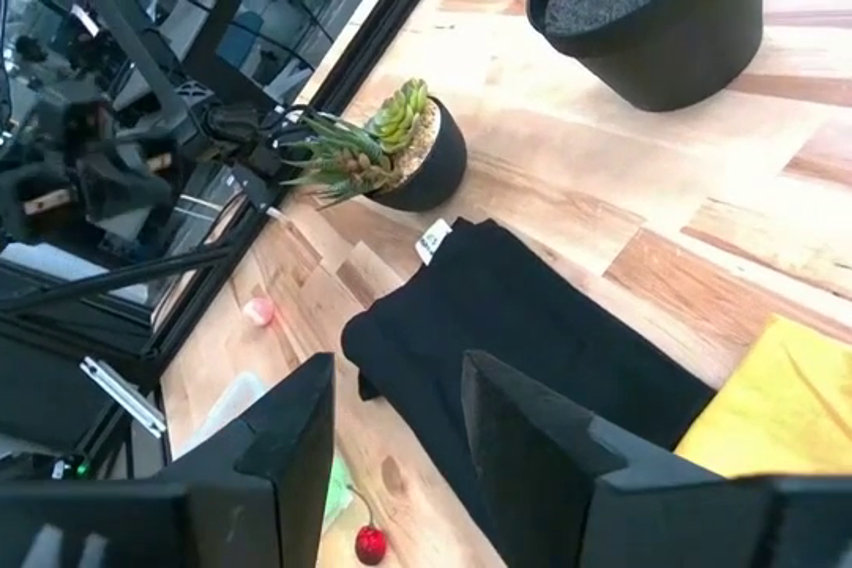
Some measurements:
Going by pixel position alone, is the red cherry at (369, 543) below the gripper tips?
Yes.
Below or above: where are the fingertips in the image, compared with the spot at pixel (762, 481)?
Above.
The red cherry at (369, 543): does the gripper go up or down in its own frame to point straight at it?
Down.
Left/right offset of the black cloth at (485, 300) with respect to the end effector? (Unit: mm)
Right 80 millimetres.
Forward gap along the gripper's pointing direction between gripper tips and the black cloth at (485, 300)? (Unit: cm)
24.2 centimetres.
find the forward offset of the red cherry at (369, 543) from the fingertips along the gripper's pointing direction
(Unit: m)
0.165 metres.
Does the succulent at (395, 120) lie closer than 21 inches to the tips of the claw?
Yes.
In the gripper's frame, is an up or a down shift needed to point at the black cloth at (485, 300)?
Down.
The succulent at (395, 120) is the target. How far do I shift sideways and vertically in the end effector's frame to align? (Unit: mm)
Right 21 millimetres; up 33 millimetres.
